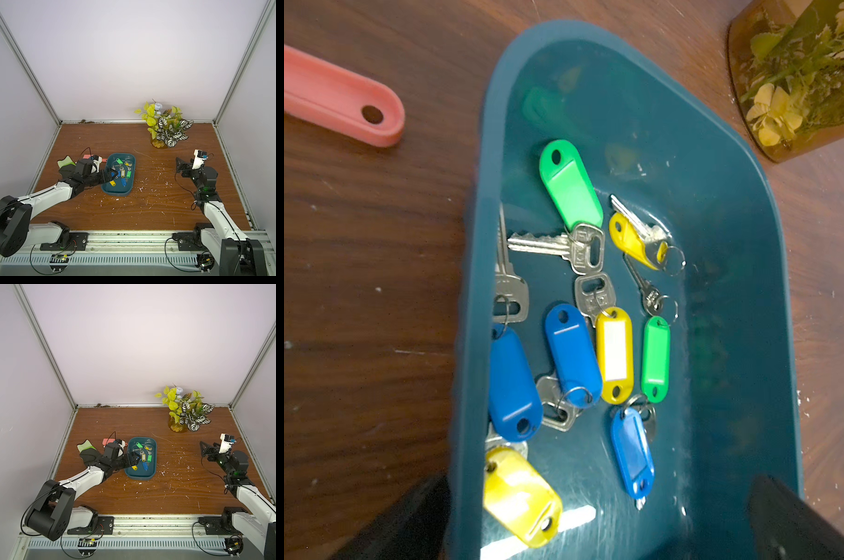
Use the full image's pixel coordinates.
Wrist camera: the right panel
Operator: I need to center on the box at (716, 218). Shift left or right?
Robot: right
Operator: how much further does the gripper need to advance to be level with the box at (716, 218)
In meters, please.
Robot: 0.127 m
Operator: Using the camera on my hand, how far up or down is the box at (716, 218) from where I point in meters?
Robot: 0.045 m up
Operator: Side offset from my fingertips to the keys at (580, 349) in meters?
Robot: 0.006 m to the left
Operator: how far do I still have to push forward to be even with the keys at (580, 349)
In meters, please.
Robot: 0.067 m
